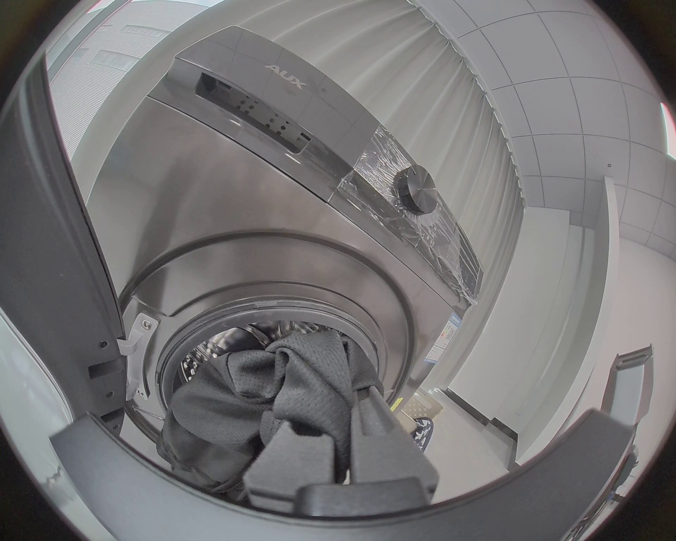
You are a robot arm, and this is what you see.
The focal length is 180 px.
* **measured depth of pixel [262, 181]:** 13.5 cm
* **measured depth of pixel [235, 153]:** 12.0 cm
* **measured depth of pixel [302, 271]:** 18.3 cm
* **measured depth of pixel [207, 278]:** 14.5 cm
